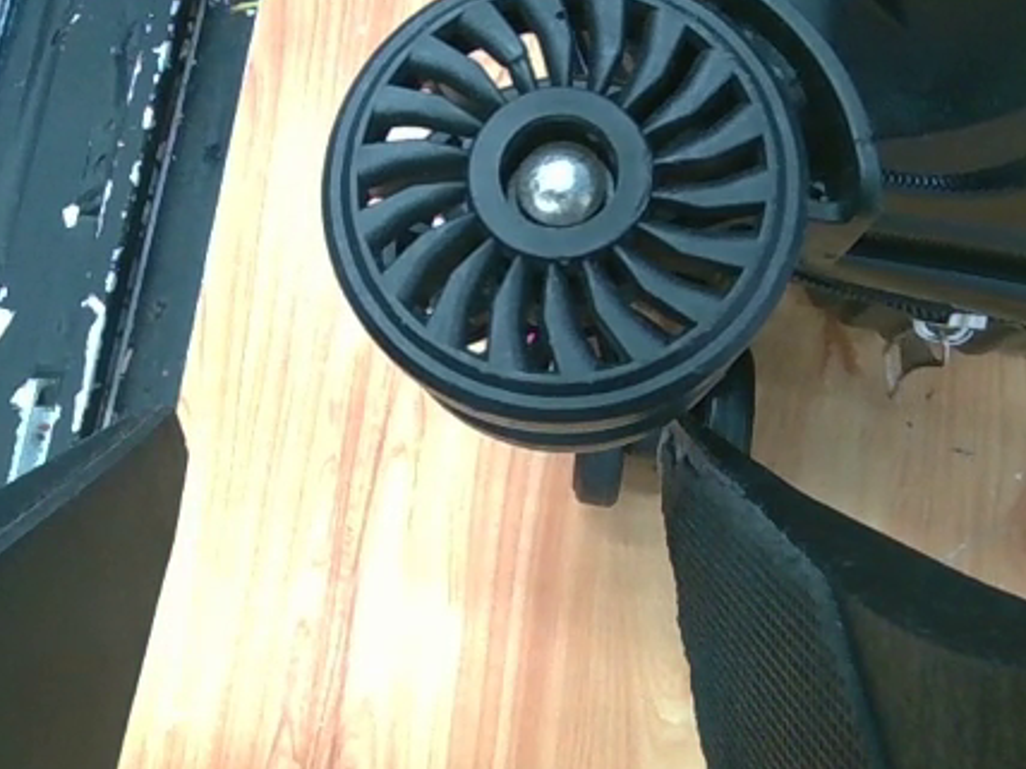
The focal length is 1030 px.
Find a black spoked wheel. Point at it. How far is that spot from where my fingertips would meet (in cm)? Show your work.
Where the fingertips would meet: at (409, 439), depth ≈ 14.9 cm
Black spoked wheel: at (564, 202), depth ≈ 11.1 cm
Ahead = object depth - fingertip depth = 11.1 - 14.9 = -3.8 cm
Right of the fingertips ≈ 1.8 cm
Down from the fingertips ≈ -3.0 cm
Straight-line distance = √(ahead² + right² + down²) = √((-3.8)² + 1.8² + (-3.0)²) = 5.2 cm
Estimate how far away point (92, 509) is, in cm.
11.6
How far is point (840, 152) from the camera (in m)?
0.117
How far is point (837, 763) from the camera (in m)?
0.080
